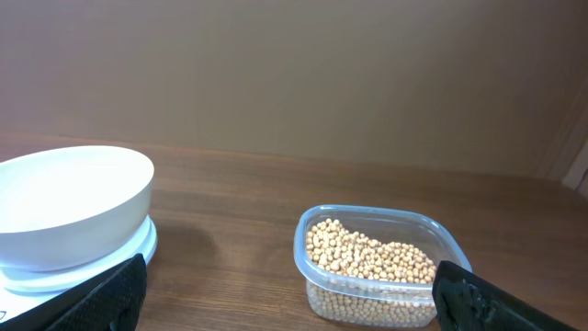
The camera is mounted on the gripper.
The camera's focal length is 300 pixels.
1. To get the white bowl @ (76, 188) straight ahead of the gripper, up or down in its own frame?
Down.
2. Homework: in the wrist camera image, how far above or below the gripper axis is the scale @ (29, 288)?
Down 13.4 cm.
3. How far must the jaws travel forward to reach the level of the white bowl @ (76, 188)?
Approximately 24.4 cm.
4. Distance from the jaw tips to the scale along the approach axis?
Approximately 11.7 cm.
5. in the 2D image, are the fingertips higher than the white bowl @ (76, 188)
No.
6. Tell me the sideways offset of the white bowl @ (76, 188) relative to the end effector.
Left 26.5 cm.
